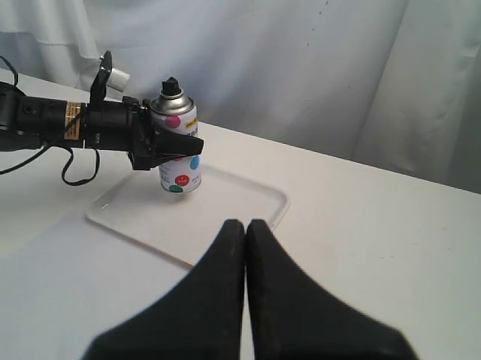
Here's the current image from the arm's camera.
Question: how much to nudge the hand left or right for the can at 180,175
[metres]
Answer: 0.078 m left.

